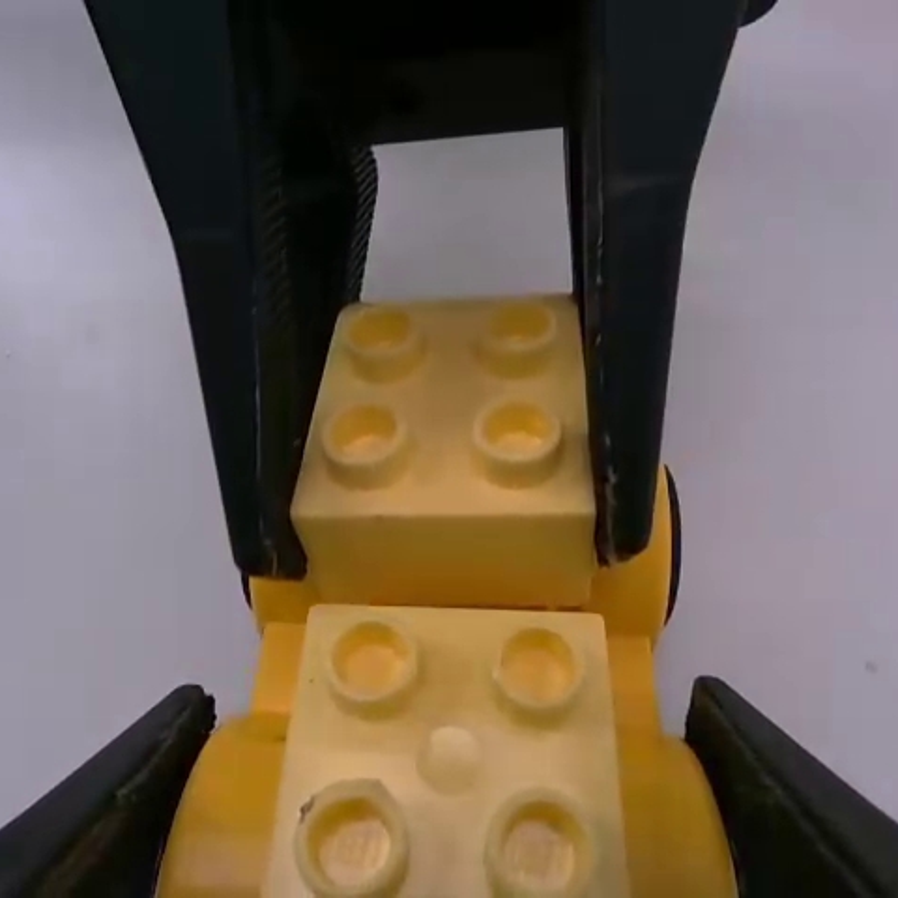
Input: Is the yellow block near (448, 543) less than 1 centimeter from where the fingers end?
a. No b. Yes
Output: a
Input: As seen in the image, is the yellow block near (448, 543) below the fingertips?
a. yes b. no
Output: b
